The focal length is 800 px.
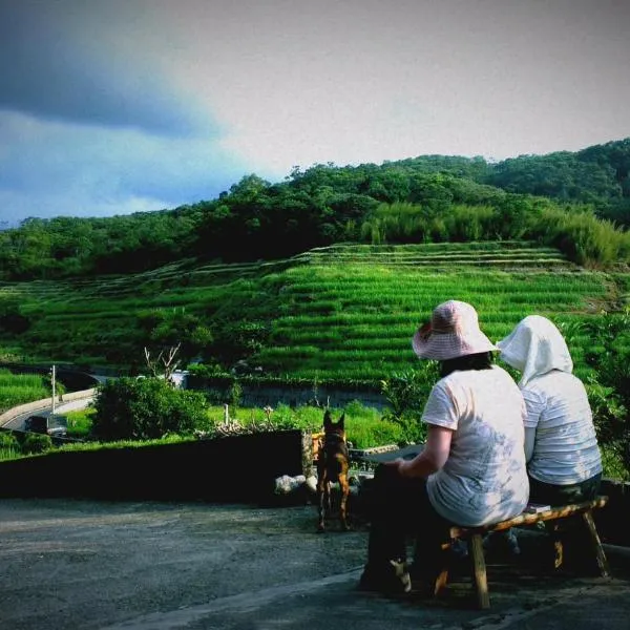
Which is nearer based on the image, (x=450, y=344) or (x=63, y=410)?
(x=450, y=344)

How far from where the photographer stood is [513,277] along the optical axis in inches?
1826

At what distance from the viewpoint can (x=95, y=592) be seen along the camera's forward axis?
170 inches

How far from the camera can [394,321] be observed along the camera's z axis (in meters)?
40.7

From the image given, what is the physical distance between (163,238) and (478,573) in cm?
7611

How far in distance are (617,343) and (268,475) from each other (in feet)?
14.0

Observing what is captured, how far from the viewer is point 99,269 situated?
248 feet

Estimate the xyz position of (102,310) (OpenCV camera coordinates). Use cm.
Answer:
(-1556, -35, 5859)

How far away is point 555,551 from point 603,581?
0.30m

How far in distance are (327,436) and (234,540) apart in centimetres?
105

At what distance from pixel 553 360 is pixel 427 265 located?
4655cm

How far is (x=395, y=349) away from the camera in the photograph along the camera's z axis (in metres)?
37.7

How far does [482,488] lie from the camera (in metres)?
3.49

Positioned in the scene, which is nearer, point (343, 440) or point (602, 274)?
point (343, 440)

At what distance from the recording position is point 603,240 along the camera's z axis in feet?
165

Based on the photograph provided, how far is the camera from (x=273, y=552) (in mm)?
5340

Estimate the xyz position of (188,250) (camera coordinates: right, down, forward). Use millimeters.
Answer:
(-11813, -6029, 74750)

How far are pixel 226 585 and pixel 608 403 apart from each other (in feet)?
9.59

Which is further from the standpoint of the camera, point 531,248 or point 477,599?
point 531,248

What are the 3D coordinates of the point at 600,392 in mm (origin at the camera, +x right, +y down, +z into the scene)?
(2192, 593, 6156)

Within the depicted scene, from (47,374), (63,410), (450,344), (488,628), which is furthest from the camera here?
(47,374)

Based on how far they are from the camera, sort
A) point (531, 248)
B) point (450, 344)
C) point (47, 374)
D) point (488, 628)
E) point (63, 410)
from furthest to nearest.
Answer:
point (531, 248)
point (47, 374)
point (63, 410)
point (450, 344)
point (488, 628)

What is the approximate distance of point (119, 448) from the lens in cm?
1221
